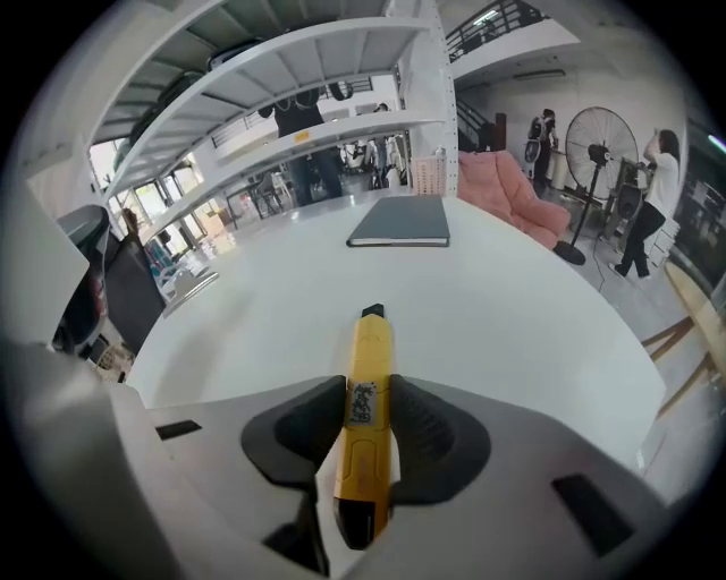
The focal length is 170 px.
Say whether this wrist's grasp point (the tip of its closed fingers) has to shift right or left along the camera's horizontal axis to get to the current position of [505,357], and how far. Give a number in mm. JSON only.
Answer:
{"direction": "right", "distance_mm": 128}

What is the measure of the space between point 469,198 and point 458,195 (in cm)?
7.7

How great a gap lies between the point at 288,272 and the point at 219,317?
139mm

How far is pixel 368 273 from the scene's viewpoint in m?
0.232

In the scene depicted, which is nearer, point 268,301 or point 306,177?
point 268,301

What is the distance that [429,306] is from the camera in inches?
6.90

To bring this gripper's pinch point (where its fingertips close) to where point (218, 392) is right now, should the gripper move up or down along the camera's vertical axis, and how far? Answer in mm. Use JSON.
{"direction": "down", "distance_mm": 54}

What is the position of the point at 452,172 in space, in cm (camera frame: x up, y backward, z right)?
(57.1, -66.3, 40.7)

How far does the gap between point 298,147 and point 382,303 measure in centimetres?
84.8

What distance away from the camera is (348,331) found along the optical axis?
0.561ft

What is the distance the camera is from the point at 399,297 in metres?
0.191

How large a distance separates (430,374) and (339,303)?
0.124 meters

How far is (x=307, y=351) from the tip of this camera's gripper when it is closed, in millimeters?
75

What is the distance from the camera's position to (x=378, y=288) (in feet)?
0.681

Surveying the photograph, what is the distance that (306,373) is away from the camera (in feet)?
0.471

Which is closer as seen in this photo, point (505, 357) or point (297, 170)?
point (505, 357)

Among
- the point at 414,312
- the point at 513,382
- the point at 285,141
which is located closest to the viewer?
the point at 513,382

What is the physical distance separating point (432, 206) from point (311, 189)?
1.476 m

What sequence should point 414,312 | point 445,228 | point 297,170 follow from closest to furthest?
point 414,312 → point 445,228 → point 297,170

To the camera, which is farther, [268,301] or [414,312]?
[268,301]

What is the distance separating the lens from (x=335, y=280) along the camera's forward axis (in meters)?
0.235

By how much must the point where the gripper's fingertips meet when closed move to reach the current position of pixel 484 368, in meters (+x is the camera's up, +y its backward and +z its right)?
(-0.008, -0.012, 0.105)

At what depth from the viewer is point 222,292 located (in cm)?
28.5

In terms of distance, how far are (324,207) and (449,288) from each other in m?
1.196

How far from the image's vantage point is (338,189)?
4.958ft

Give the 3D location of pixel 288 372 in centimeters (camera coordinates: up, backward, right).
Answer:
(-7.4, -14.8, -7.3)

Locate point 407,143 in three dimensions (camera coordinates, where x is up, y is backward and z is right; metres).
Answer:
(1.115, -1.016, 0.314)
